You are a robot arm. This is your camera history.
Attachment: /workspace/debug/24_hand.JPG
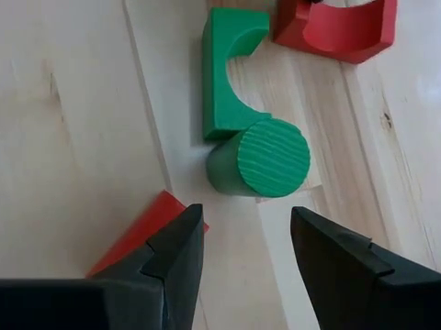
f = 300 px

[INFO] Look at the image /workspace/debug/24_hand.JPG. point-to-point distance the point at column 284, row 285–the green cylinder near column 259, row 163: 3.8 inches
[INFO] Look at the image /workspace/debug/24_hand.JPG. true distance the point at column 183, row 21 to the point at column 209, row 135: 2.8 inches
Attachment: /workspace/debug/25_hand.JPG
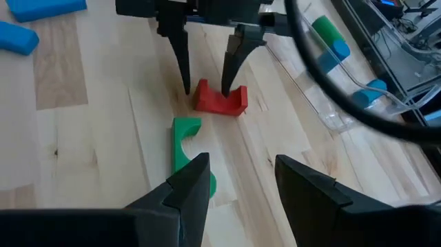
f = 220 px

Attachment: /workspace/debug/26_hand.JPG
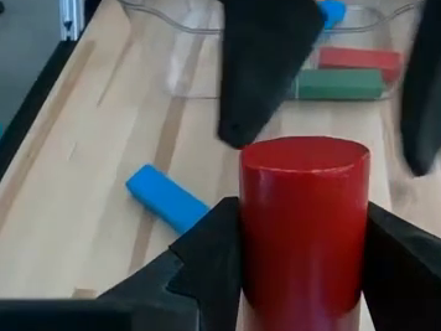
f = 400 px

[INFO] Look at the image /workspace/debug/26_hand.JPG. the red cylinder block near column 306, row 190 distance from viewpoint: 3.0 inches
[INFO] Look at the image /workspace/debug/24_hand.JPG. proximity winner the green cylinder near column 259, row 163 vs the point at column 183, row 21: the green cylinder near column 259, row 163
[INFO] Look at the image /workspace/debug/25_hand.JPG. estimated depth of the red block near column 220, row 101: 10.9 inches
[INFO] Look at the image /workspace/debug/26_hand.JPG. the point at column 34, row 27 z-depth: 74.2 inches
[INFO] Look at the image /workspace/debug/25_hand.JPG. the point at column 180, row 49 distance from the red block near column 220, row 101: 3.1 inches
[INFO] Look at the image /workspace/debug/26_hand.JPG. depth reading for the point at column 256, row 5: 4.9 inches
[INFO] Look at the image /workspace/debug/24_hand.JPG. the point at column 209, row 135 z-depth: 5.8 inches
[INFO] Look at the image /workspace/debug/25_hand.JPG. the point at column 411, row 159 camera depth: 14.6 inches
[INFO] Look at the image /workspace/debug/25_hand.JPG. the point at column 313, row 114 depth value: 13.4 inches
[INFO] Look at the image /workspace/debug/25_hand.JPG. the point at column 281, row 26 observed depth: 9.1 inches
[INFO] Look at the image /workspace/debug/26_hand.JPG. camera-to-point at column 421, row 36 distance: 3.1 inches
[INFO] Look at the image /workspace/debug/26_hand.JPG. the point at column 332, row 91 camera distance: 13.8 inches
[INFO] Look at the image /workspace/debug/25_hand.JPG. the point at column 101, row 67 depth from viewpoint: 10.3 inches
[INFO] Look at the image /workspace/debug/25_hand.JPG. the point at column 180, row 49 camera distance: 9.0 inches
